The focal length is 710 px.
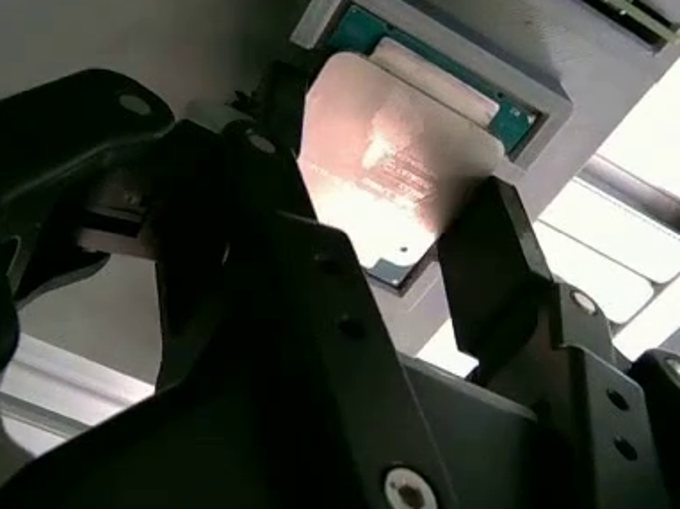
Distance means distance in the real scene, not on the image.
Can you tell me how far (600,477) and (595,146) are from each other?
10.0 centimetres

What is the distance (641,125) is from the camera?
0.541 ft

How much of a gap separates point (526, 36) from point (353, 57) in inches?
1.54

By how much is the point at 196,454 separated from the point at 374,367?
20 millimetres

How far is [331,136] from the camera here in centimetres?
14.0

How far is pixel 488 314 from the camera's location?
131 millimetres

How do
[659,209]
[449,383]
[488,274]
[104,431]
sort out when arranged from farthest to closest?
1. [659,209]
2. [488,274]
3. [449,383]
4. [104,431]

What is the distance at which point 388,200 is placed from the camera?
149 mm

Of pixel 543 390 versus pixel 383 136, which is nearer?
pixel 543 390

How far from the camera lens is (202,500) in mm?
64

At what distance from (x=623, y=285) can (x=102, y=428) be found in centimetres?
16.2

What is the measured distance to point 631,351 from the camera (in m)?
0.21

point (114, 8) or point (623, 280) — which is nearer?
point (114, 8)

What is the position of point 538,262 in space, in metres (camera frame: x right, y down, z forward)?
(0.036, 0.001, 0.129)

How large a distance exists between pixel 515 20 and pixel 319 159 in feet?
0.16

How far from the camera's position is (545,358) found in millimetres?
106

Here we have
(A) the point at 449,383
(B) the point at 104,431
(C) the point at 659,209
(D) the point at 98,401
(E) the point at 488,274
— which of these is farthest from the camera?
(D) the point at 98,401

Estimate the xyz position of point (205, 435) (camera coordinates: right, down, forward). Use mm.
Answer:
(-13, 17, 70)

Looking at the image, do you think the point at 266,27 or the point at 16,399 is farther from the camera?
the point at 16,399

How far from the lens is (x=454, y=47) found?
0.14m

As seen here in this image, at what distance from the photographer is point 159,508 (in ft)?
0.20

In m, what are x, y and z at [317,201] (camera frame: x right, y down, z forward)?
(-0.005, -0.011, 0.148)
